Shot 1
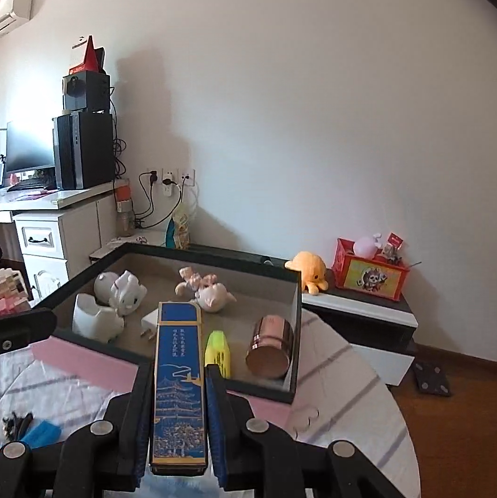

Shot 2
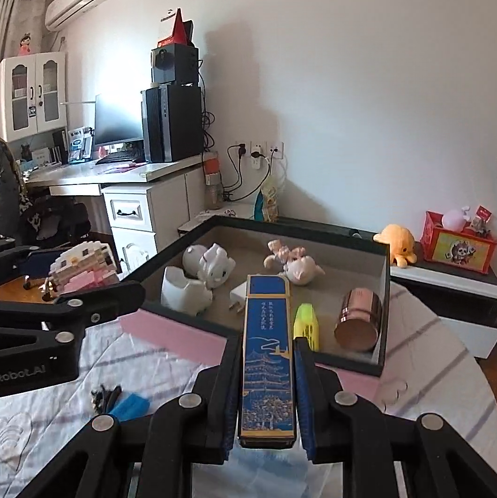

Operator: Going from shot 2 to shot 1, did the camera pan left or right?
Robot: Right
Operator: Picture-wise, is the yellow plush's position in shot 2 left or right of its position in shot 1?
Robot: Right
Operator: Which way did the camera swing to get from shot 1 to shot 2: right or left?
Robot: Left
